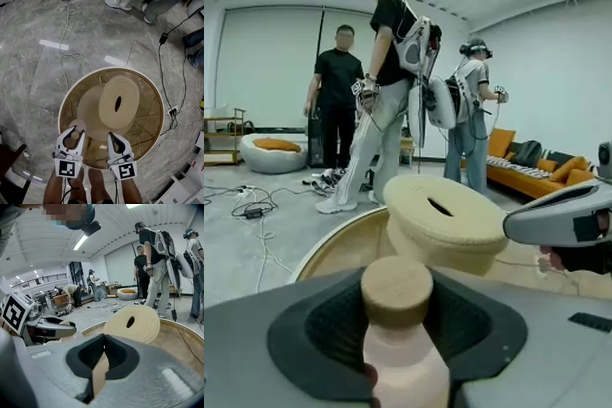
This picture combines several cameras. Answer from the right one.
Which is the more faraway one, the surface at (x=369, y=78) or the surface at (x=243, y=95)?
The surface at (x=243, y=95).
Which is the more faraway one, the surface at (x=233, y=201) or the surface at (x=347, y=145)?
The surface at (x=347, y=145).
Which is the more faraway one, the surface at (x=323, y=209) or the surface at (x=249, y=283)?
The surface at (x=323, y=209).
